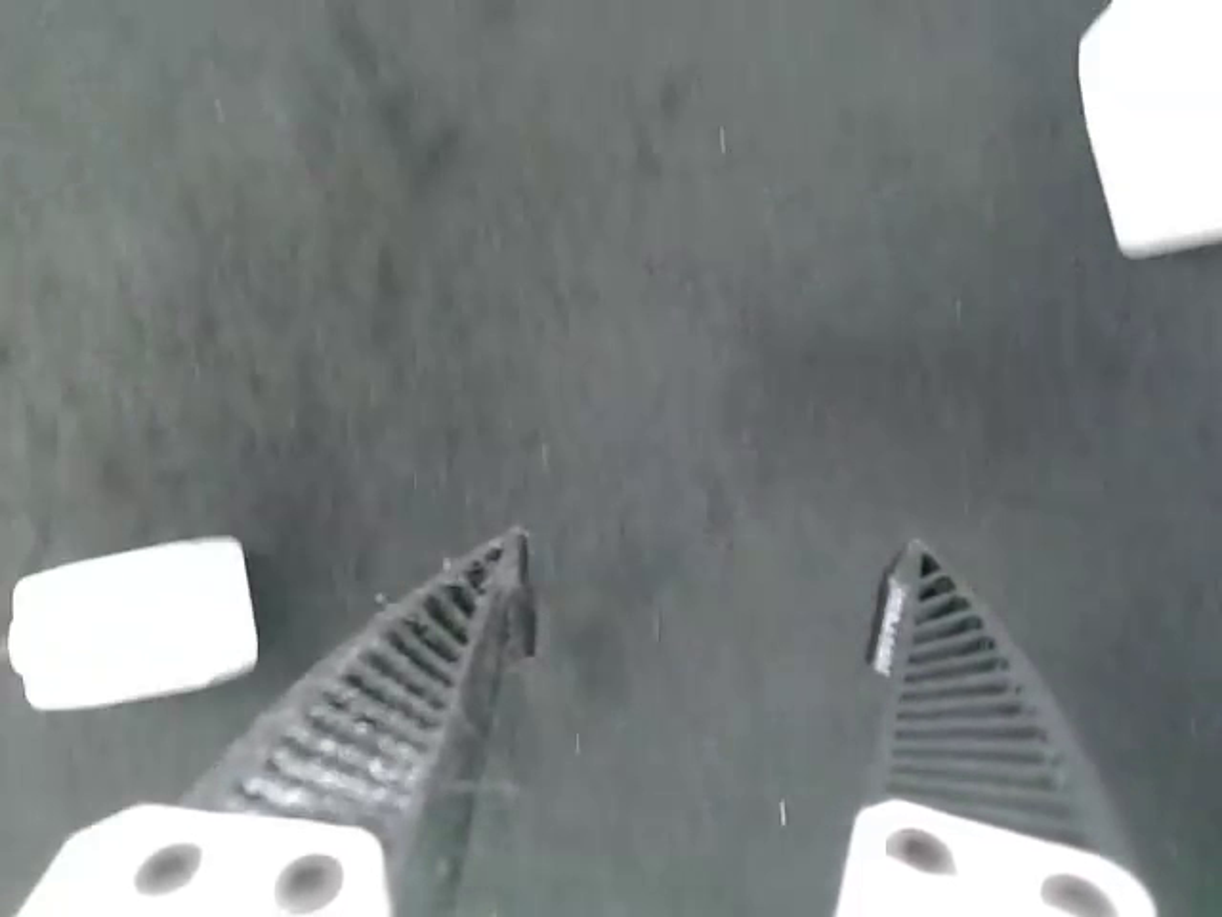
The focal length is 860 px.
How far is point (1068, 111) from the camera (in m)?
0.190
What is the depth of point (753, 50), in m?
0.199
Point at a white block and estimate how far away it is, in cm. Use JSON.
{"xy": [146, 621], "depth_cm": 19.0}
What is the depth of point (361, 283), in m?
0.207
